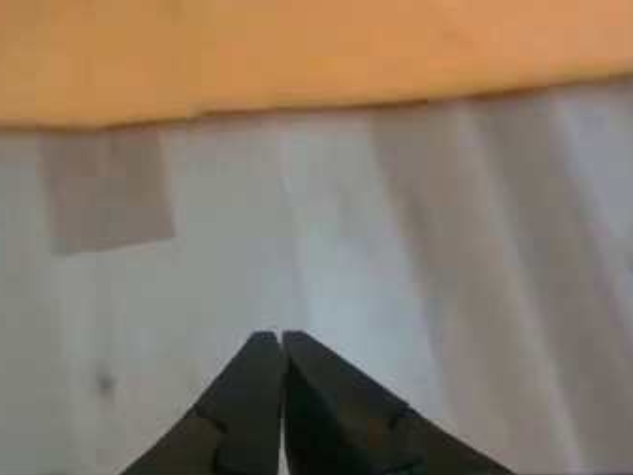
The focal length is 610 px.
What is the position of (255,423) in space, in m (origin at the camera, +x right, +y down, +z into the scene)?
(-0.007, 0.021, 0.070)

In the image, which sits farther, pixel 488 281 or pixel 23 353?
pixel 488 281

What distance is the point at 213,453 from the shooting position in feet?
0.202

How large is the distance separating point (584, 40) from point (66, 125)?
9.51 inches

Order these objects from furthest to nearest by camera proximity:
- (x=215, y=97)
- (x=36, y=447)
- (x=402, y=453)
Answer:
(x=215, y=97)
(x=36, y=447)
(x=402, y=453)

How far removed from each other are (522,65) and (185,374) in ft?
0.670

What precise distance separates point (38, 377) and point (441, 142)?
19.9cm

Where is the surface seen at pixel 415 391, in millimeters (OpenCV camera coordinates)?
(37, 60, 246)

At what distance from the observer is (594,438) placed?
259mm

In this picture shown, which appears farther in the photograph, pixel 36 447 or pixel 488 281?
pixel 488 281

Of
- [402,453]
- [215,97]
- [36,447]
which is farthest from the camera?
[215,97]

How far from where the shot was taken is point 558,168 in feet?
0.981

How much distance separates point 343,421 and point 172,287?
0.176 meters

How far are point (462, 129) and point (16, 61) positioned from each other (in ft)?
0.654

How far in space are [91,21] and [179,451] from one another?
9.46 inches

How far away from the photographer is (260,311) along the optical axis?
0.243 meters

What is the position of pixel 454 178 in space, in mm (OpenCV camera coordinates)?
(60, -26, 285)

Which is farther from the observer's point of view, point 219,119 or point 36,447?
point 219,119

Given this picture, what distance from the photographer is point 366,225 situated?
0.267 meters

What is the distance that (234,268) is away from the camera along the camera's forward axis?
0.247m

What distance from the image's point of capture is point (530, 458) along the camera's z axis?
0.812ft

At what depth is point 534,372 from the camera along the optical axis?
26.2cm

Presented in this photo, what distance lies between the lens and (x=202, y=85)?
0.848 feet
